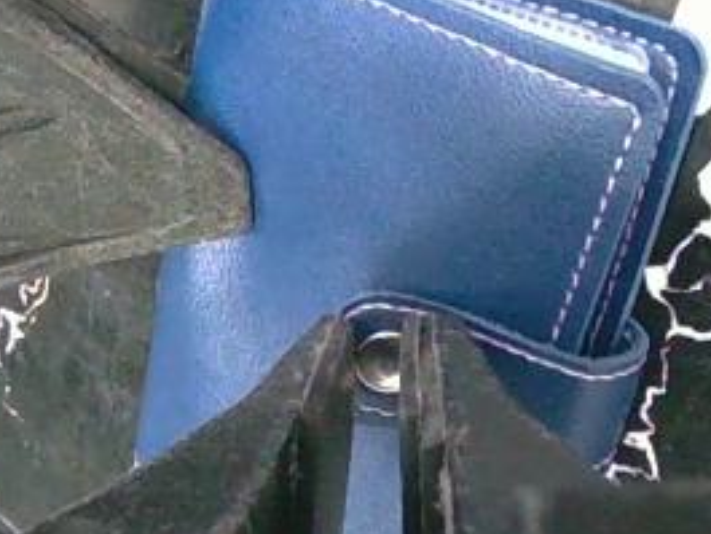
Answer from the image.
> How far from the camera would you say the surface at <232, 33> is? Answer in a sentence.
From where the picture was taken, the surface at <232, 33> is about 6.1 inches away.
> Note to self: check how much farther the surface at <352, 207> is from the camera than the surface at <591, 60>. Answer in a sentence.
Along the optical axis, the surface at <352, 207> is offset behind the surface at <591, 60> by 0.9 inches.
> i need the depth for the surface at <253, 513>
Answer in a sentence.
The range from the camera to the surface at <253, 513> is 3.1 inches.
> Depth-wise, which is further back, the surface at <178, 457> or the surface at <199, 371>? Answer in a sentence.
Between the surface at <178, 457> and the surface at <199, 371>, the greater distance from the camera belongs to the surface at <199, 371>.
> What distance separates the surface at <205, 291> from the camera? Answer in a sentence.
The camera depth at the surface at <205, 291> is 6.9 inches.
